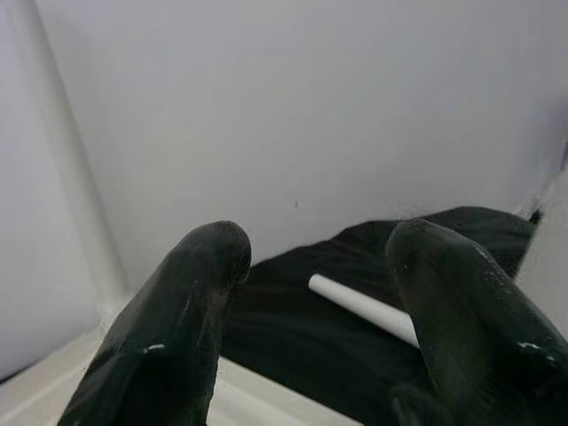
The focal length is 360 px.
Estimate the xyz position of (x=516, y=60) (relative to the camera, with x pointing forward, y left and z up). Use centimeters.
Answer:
(82.4, -54.9, 34.6)

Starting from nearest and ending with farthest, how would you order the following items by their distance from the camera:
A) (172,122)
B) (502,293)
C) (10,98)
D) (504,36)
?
(502,293)
(10,98)
(172,122)
(504,36)

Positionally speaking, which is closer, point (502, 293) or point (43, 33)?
point (502, 293)

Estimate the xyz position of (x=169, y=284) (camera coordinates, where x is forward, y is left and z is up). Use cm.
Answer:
(6.7, 2.1, -1.4)

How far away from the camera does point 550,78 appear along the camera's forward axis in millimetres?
896

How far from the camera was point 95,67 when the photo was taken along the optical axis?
39.5 cm

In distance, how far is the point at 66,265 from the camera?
1.344 ft

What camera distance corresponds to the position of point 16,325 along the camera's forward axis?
0.395 metres

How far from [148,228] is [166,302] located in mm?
442

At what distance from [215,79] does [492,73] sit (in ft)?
2.189

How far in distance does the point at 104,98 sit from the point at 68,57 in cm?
5.2

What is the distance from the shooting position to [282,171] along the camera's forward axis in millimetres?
570

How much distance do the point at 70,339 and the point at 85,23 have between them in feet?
1.191

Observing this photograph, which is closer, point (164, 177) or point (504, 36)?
point (164, 177)

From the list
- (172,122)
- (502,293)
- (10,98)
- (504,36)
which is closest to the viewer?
(502,293)

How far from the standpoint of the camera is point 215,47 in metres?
0.467

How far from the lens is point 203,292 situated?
67 millimetres

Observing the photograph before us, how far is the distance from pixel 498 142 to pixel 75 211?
89.8 centimetres

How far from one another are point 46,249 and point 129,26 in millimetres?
270

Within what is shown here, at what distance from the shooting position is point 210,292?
6.8 centimetres

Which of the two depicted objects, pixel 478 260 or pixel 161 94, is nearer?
pixel 478 260

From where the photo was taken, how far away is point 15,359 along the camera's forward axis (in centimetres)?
40.1

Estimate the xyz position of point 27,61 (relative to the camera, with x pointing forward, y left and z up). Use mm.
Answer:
(332, 239, 137)
